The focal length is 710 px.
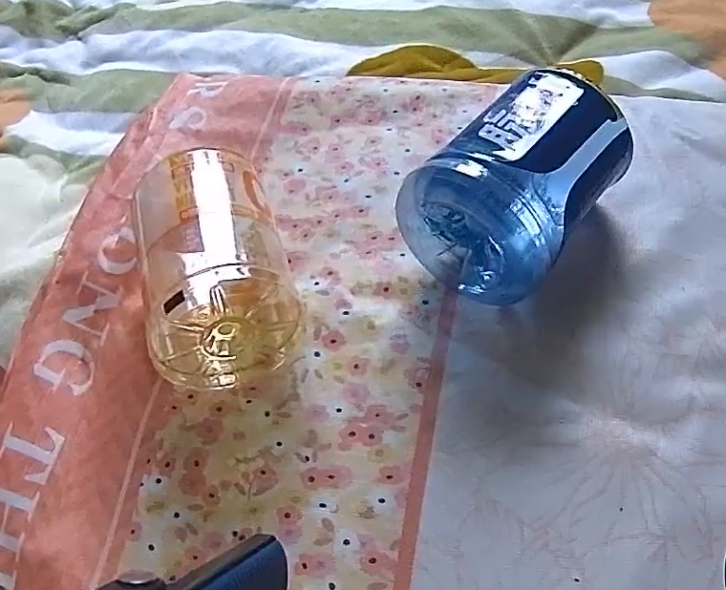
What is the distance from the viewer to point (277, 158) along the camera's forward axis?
35.4 cm

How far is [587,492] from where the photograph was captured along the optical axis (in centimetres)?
23.1

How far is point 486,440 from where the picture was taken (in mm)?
249

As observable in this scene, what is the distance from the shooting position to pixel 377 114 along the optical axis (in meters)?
0.363

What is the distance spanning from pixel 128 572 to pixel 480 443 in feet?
0.457

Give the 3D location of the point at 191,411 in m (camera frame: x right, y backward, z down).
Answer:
(-0.069, -0.274, 0.044)

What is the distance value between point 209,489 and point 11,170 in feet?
1.871

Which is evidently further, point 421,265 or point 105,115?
point 105,115

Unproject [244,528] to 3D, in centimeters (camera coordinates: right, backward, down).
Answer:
(-4.5, -24.3, 8.1)

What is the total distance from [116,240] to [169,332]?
0.098m

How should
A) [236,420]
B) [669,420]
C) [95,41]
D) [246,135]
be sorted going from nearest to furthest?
[669,420], [236,420], [246,135], [95,41]

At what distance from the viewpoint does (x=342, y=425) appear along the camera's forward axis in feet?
0.858

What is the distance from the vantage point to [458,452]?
0.247 meters

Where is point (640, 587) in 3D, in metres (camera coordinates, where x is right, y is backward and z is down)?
(0.090, -0.208, 0.097)

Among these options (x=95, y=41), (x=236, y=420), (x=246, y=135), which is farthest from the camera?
(x=95, y=41)

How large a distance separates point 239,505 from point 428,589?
75mm

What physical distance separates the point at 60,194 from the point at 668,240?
1.861ft

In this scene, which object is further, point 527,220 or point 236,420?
point 236,420

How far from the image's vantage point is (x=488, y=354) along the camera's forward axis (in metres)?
0.269

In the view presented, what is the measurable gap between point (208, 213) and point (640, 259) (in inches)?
6.97

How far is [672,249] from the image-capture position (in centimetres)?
28.8

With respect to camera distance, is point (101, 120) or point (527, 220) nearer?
point (527, 220)

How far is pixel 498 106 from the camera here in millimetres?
271
